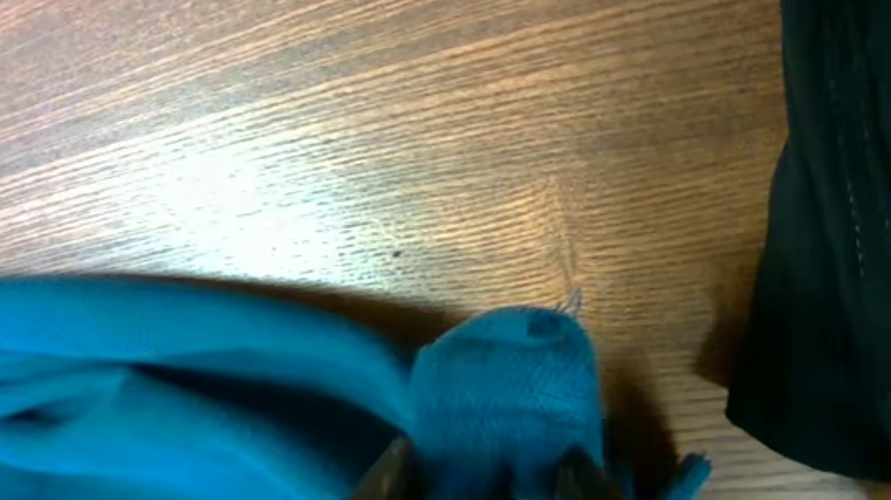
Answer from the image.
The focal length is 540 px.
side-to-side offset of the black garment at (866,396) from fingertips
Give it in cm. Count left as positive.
-8.7

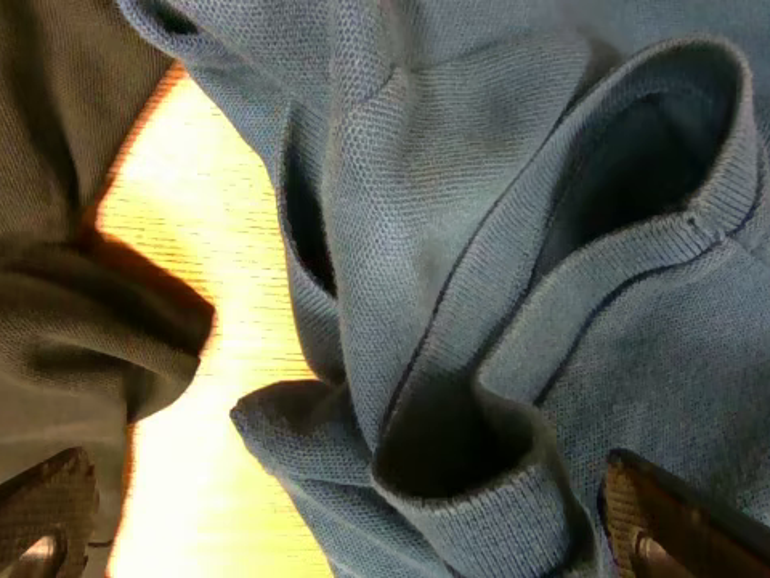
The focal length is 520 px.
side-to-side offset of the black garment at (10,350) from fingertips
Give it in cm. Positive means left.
9.2

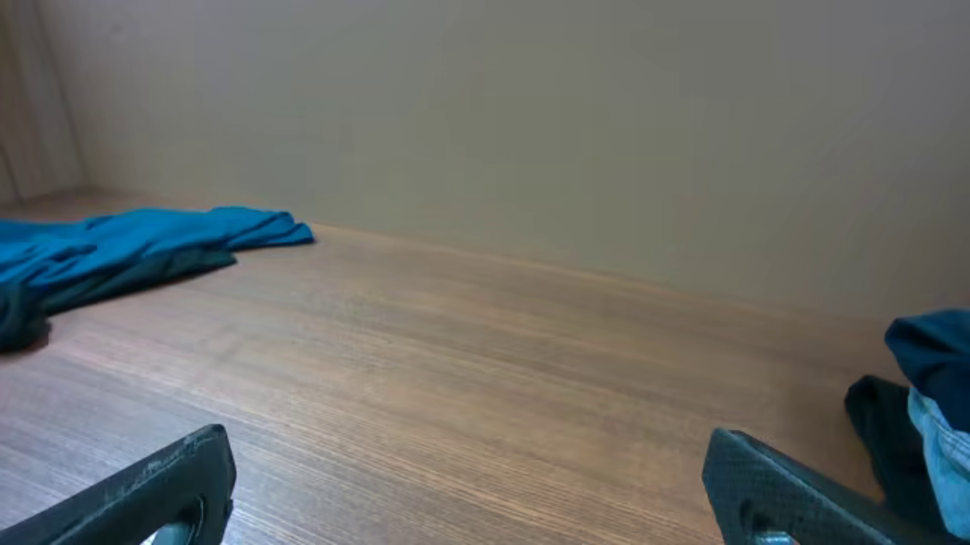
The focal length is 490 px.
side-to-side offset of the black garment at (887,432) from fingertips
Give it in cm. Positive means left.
-29.2

